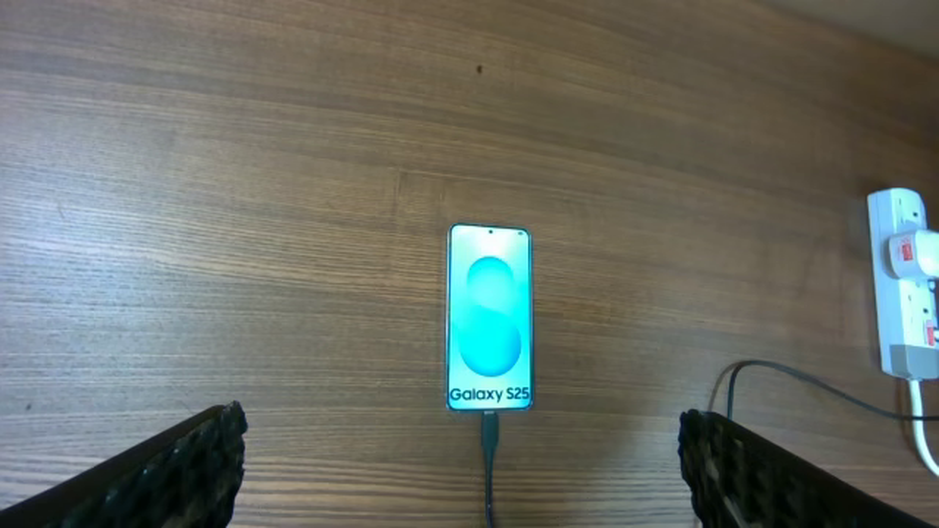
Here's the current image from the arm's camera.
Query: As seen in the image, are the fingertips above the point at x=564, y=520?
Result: yes
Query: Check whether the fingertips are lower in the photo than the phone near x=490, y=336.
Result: yes
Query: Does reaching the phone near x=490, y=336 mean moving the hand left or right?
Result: right
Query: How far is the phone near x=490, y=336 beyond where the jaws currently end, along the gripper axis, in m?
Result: 0.242 metres
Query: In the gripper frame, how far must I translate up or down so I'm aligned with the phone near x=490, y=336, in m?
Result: down by 0.143 metres
